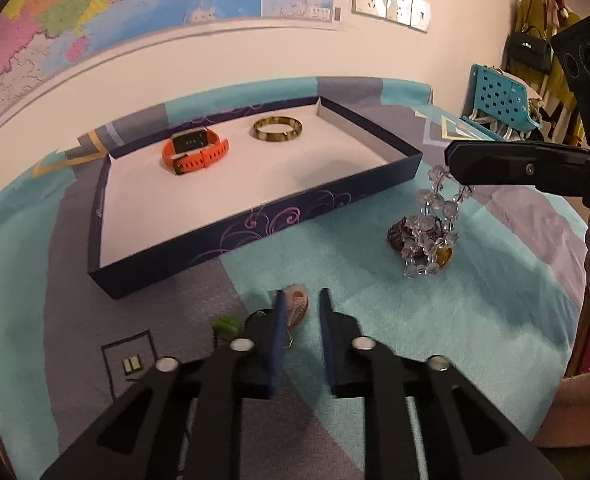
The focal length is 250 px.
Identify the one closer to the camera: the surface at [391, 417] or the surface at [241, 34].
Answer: The surface at [391, 417]
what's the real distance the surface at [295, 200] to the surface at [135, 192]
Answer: Approx. 16.6 cm
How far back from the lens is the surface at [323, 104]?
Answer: Approx. 31.4 cm
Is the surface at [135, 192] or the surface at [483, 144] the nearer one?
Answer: The surface at [483, 144]
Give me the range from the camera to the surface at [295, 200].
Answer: Approx. 16.5 cm
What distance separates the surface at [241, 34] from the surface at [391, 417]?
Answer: Approx. 42.6 cm
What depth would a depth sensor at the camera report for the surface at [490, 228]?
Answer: Approx. 19.0 cm
